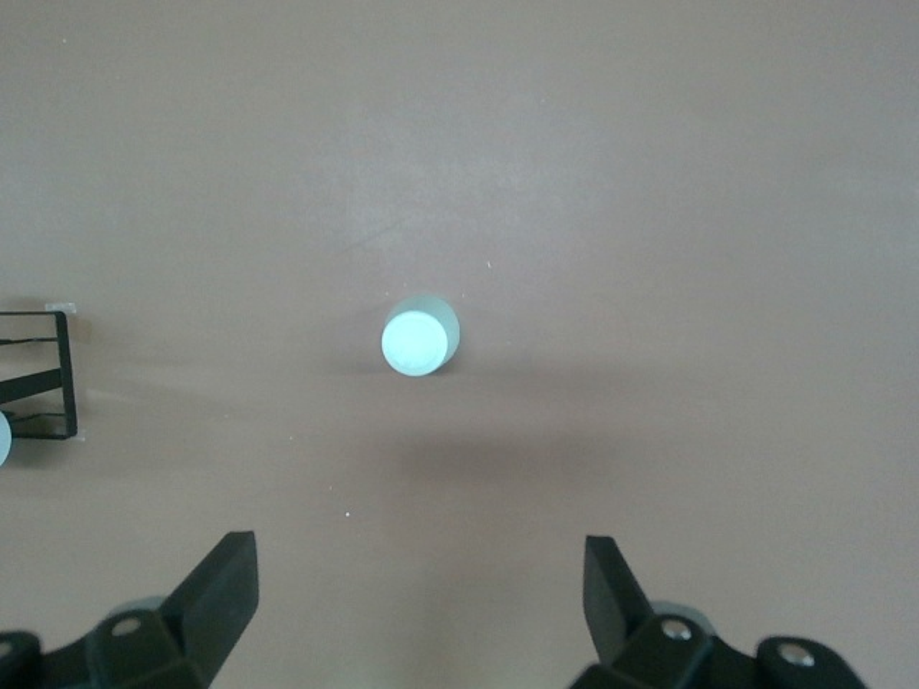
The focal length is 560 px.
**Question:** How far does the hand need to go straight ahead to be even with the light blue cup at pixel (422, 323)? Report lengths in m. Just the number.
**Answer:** 0.316

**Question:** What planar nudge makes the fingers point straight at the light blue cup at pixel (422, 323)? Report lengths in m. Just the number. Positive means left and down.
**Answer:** (0.020, -0.043)

